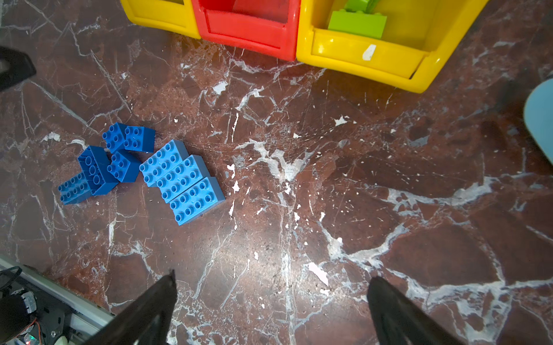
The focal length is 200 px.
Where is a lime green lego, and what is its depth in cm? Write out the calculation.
Position in the image: (358, 23)
Opposite edges: (331, 17), (384, 27)
Apparent span = √((384 - 331)² + (27 - 17)²) = 54 px
Physical span ≈ 4.7 cm
Distance = focal length · physical span / apparent span = 200 · 4.7 / 54 = 17.4 cm
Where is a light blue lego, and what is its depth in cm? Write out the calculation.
Position in the image: (204, 195)
Opposite edges: (174, 214), (219, 186)
Apparent span = √((219 - 174)² + (214 - 186)²) = 53 px
Physical span ≈ 6.8 cm
Distance = focal length · physical span / apparent span = 200 · 6.8 / 53 = 25.7 cm
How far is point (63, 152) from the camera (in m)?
0.34
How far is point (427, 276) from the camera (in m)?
0.19
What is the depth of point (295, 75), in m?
0.23
